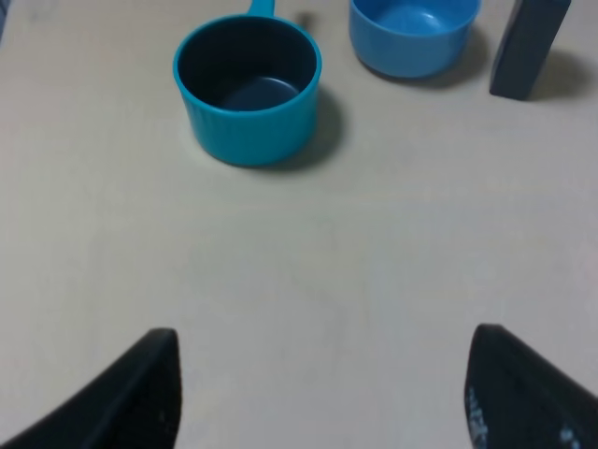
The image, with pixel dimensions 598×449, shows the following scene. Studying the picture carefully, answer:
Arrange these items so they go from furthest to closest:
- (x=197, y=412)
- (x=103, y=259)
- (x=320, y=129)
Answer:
1. (x=320, y=129)
2. (x=103, y=259)
3. (x=197, y=412)

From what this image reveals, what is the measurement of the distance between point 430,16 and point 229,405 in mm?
403

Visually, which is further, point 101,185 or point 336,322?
point 101,185

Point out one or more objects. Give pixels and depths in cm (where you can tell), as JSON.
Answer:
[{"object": "teal pot", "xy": [249, 89], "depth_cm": 49.1}, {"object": "dark bottle", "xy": [530, 45], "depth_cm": 43.5}, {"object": "bowl", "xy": [413, 30]}]

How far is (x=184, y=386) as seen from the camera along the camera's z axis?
0.36m

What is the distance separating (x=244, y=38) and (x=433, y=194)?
0.20 metres

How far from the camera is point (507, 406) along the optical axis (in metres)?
0.10

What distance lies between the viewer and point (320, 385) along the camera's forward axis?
356mm

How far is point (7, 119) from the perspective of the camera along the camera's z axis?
0.47 m

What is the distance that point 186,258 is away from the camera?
40.5 centimetres

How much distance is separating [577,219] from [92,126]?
1.269ft

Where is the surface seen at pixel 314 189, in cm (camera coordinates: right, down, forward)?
(0.8, -3.0, 43.7)

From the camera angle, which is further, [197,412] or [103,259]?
[103,259]

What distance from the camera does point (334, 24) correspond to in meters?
0.54

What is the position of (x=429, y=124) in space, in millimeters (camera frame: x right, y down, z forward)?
(104, -86, 472)

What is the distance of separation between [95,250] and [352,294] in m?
0.19

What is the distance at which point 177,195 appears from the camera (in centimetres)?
43.4

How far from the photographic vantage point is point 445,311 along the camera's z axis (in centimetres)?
38.2
